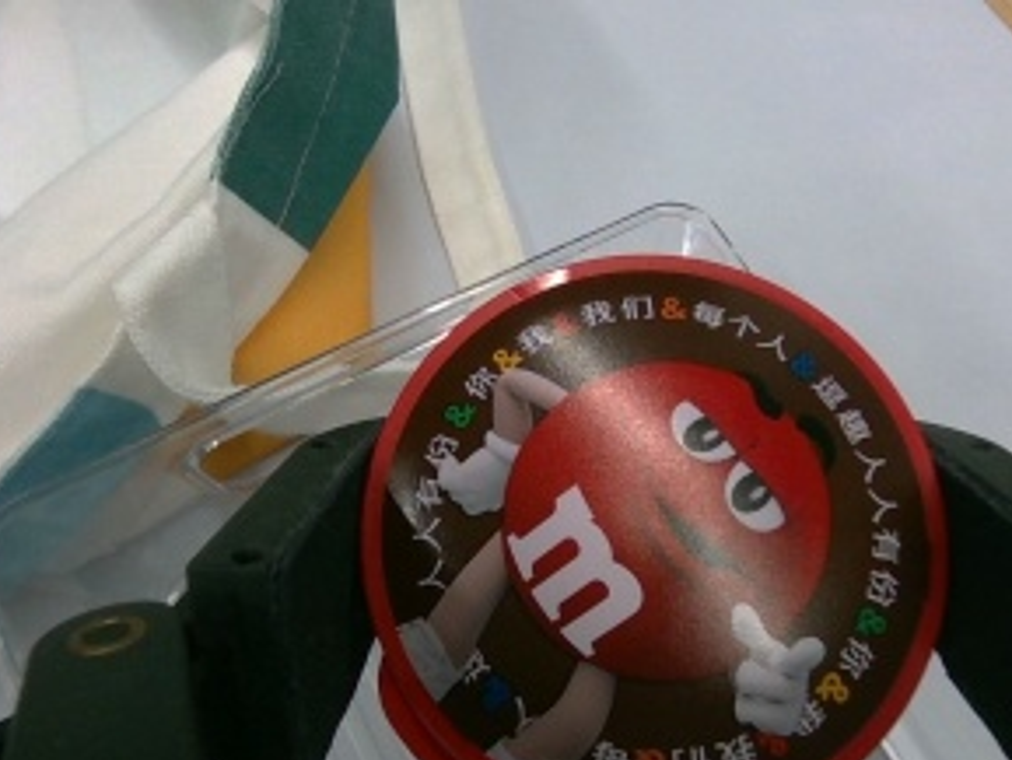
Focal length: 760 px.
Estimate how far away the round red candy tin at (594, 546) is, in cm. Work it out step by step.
Real size ~ 6.2 cm
Opposite edges: (365, 546), (943, 546)
Size in pixels = 943 - 365 = 578 px
Depth = focal length * real size / size in pixels = 760 * 6.2 / 578 = 8.2 cm
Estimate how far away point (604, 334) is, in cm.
8.4
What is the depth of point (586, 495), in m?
0.081
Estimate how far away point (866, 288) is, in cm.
25.4
